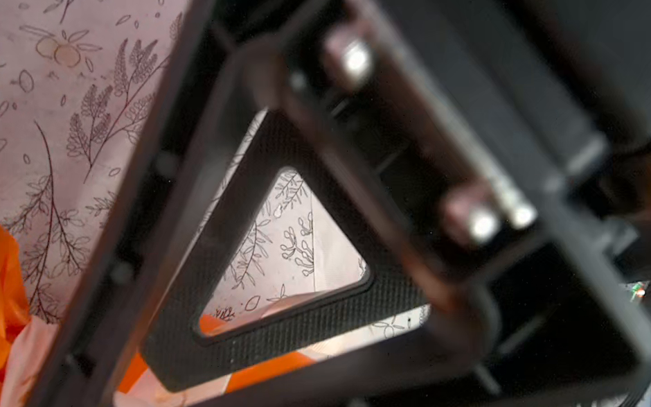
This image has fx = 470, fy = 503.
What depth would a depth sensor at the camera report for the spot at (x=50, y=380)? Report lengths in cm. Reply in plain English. The spot at (x=50, y=380) sits about 6.0 centimeters away.
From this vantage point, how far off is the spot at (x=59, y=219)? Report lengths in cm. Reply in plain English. Close to 19.1 centimeters.
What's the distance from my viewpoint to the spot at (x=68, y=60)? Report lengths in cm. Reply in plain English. 21.2 centimeters, roughly.
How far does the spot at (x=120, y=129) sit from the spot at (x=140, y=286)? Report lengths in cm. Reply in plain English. That's roughly 17.6 centimeters.
